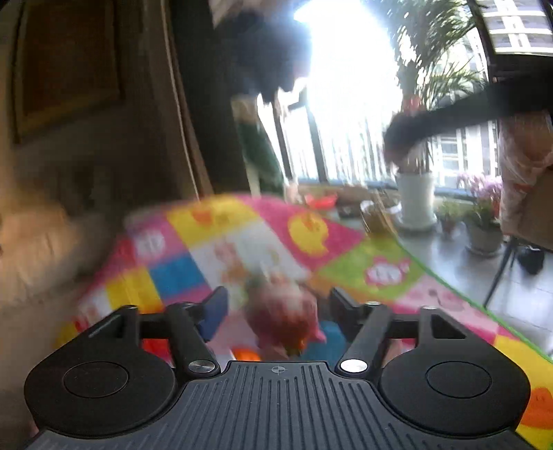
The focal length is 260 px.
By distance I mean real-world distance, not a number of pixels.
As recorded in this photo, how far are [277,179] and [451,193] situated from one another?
134.7 cm

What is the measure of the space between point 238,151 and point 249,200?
579 mm

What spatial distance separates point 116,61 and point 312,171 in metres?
2.460

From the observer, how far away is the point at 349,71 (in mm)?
2052

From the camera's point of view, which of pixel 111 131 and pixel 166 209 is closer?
pixel 166 209

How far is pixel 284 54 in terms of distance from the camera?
162.6cm

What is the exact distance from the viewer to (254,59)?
5.049 ft

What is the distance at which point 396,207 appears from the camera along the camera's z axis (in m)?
1.981

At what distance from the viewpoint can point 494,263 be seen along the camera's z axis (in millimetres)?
1185

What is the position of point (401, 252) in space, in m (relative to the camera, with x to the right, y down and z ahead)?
(0.298, 0.056, 0.574)

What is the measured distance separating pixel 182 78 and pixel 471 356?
3.462ft

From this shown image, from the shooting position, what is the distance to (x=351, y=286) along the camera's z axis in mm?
482

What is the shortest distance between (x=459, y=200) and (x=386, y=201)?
2.140 ft

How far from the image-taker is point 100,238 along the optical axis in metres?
0.973

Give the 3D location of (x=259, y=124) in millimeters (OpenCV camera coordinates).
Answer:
(-116, -652, 1532)

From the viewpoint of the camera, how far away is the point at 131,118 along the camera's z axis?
1133 millimetres

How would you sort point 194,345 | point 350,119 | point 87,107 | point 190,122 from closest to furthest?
point 194,345 → point 190,122 → point 87,107 → point 350,119

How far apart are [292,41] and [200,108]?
118.5cm

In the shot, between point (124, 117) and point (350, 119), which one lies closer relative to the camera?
point (124, 117)

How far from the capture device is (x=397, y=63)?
1489 millimetres

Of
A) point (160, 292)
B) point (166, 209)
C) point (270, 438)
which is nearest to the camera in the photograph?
point (270, 438)

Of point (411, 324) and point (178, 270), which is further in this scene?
point (178, 270)

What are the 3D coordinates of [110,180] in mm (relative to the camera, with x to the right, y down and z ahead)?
(-820, -235, 1069)
